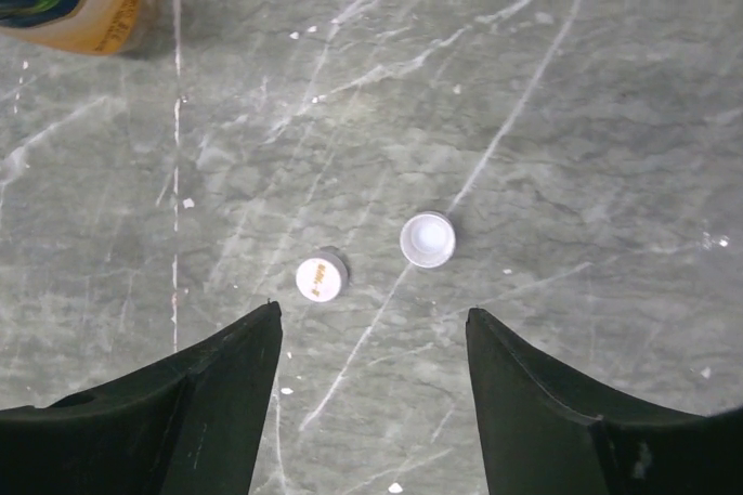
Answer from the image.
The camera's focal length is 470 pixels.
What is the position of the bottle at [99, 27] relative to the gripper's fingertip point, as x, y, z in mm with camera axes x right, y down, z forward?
[-138, -133, 81]
